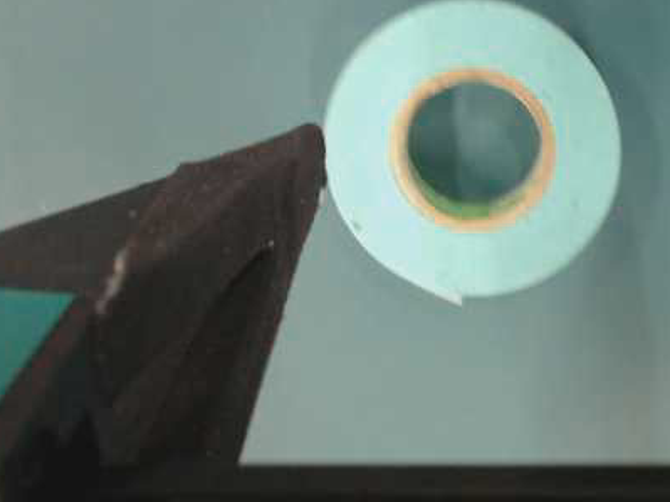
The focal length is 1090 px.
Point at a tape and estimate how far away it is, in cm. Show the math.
Pixel: (457, 249)
Endpoints: (364, 41), (577, 254)
Size in pixels = sqrt((577 - 364)^2 + (254 - 41)^2) = 301 px
Real size ≈ 5.4 cm
Depth = focal length * real size / size in pixels = 1090 * 5.4 / 301 = 19.6 cm
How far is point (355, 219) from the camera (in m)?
0.198
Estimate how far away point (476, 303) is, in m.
0.211
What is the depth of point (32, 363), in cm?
7.5
